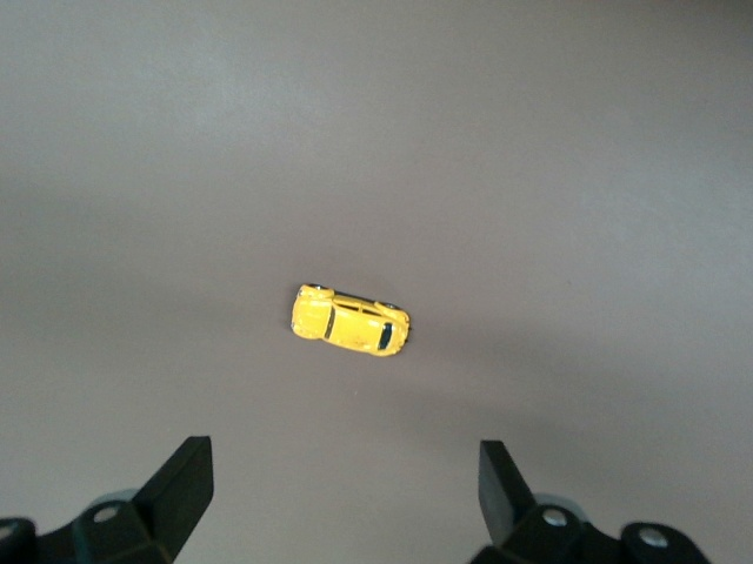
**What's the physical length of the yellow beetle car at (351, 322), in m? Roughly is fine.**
0.11 meters

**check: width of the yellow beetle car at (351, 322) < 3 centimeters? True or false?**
false

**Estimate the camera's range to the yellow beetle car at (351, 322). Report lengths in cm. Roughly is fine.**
39 centimeters

